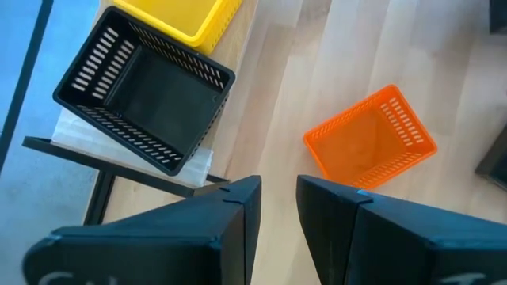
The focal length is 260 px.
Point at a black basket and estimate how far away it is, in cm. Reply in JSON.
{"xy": [145, 88], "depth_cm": 30.7}
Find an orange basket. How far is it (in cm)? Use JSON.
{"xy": [372, 142], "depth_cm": 41.2}
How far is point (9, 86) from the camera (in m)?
1.372
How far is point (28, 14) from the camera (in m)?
1.420
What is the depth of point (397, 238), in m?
0.048
